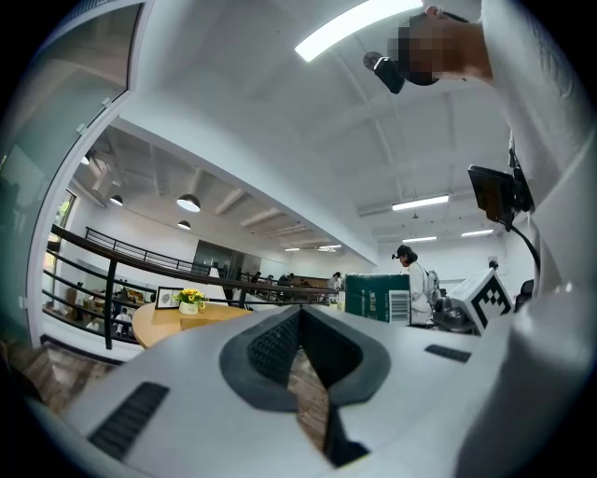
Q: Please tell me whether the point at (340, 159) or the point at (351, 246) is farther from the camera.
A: The point at (351, 246).
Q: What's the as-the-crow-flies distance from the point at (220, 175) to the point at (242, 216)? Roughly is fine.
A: 403 centimetres.
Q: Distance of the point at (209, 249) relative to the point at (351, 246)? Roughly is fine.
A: 515 centimetres.
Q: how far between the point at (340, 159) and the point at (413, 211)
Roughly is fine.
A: 276 centimetres.
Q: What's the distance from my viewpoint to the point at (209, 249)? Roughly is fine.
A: 507 centimetres.
